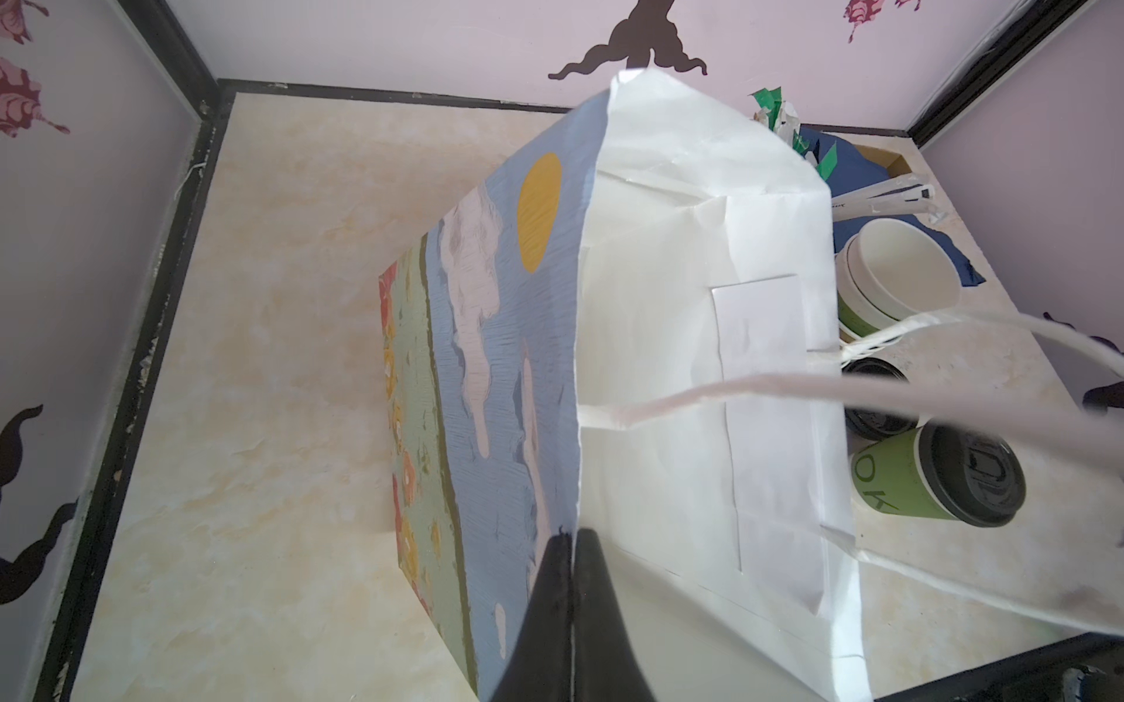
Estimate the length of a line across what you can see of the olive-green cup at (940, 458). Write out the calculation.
Physical size ≈ 7.9 cm
Opposite edges: (932, 517), (945, 425)
Size in the image = √((945 - 932)² + (517 - 425)²) = 93 px
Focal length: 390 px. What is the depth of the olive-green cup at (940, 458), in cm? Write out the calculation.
Depth = focal length × physical size / size in the image = 390 × 7.9 / 93 = 33.1 cm
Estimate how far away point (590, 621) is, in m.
0.067
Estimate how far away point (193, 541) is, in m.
0.319
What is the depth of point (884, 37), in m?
0.634
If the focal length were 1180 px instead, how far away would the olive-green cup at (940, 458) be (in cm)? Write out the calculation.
Depth = focal length × physical size / size in the image = 1180 × 7.9 / 93 = 100.2 cm
